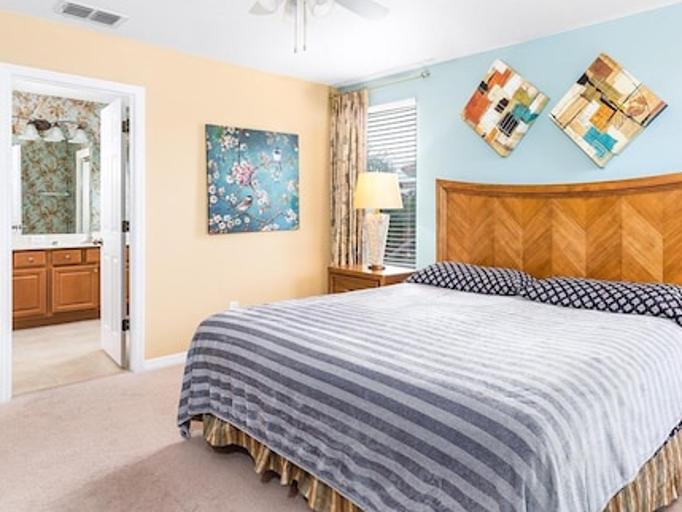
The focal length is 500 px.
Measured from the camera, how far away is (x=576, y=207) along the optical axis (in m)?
3.30

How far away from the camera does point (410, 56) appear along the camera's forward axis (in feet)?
13.3

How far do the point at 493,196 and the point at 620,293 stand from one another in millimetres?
1399

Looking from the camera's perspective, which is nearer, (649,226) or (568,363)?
(568,363)

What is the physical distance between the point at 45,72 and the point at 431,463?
364cm

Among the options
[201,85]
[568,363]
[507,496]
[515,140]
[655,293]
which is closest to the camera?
[507,496]

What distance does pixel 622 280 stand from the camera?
306cm

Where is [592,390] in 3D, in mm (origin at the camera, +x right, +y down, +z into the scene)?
(821, 437, 1568)

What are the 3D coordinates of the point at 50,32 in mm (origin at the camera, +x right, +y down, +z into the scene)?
(-1991, -1554, 3620)

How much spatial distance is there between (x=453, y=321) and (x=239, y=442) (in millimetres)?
1191

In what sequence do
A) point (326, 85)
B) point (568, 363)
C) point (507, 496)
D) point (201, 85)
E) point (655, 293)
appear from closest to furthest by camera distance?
point (507, 496) → point (568, 363) → point (655, 293) → point (201, 85) → point (326, 85)

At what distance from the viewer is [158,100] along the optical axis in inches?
162

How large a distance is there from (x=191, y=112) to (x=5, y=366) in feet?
7.43

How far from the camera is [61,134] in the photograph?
21.0 ft

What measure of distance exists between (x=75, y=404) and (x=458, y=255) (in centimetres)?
291

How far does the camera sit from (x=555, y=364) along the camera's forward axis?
1702 millimetres

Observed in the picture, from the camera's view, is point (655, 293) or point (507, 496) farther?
point (655, 293)

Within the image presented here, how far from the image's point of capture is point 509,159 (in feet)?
12.3

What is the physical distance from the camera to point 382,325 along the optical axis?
239 cm

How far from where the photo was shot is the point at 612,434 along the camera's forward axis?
1.55 m

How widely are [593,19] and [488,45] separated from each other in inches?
31.9

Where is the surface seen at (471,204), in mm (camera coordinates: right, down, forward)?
(1077, -425, 3972)

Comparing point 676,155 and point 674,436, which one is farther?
point 676,155
